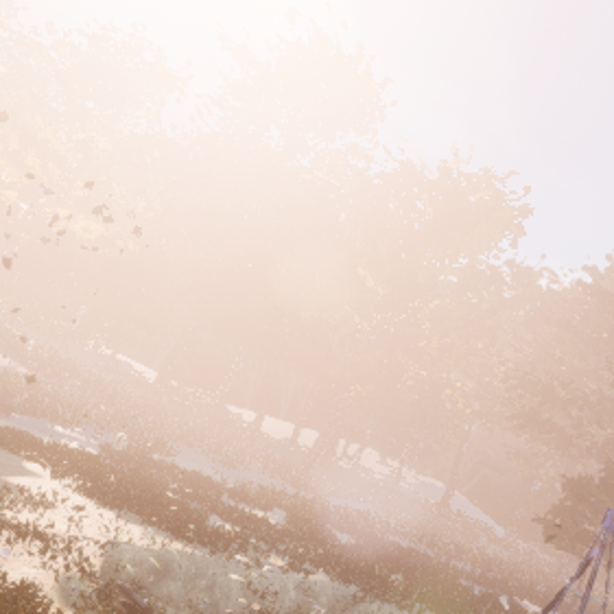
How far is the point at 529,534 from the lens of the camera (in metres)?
58.8

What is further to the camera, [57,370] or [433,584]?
[57,370]

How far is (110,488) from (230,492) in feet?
44.9

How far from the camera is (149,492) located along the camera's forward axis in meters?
25.8

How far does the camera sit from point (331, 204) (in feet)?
239

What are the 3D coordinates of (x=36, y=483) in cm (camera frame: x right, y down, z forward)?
(-864, 575, 2236)

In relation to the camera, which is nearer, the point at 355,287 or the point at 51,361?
the point at 51,361

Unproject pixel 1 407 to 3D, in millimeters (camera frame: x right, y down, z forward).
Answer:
(-14812, 5032, 34384)

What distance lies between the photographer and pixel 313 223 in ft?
217

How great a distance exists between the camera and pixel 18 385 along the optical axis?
4366cm

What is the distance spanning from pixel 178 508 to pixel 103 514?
12.6 ft

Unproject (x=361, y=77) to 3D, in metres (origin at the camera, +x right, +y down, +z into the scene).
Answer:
(5.60, -22.33, 71.65)

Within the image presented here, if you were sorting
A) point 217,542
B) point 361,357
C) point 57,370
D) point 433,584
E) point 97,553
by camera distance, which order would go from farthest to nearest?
point 361,357 → point 57,370 → point 433,584 → point 217,542 → point 97,553

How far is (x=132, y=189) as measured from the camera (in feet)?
205

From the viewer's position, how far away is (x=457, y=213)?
68419 millimetres

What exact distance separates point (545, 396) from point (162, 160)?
4218 cm

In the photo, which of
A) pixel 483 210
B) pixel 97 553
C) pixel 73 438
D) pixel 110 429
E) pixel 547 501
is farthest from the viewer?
pixel 483 210

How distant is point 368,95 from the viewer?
235 ft

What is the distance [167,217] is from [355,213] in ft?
59.1

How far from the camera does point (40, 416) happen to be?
3926cm

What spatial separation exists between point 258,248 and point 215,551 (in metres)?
45.8

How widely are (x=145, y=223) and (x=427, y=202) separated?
2696cm

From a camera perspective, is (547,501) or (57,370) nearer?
(57,370)
